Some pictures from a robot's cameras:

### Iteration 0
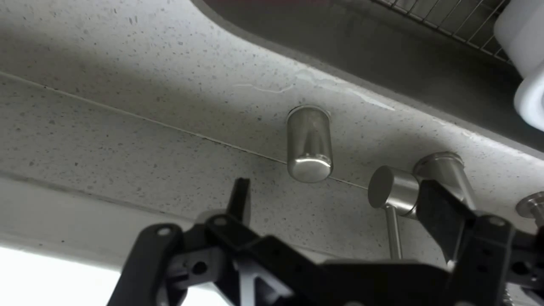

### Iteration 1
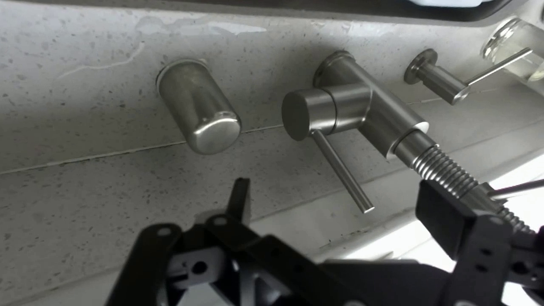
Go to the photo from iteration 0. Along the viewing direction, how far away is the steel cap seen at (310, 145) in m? approximately 0.277 m
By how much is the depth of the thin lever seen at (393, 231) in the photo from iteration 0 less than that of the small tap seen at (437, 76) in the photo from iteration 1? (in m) 0.118 m
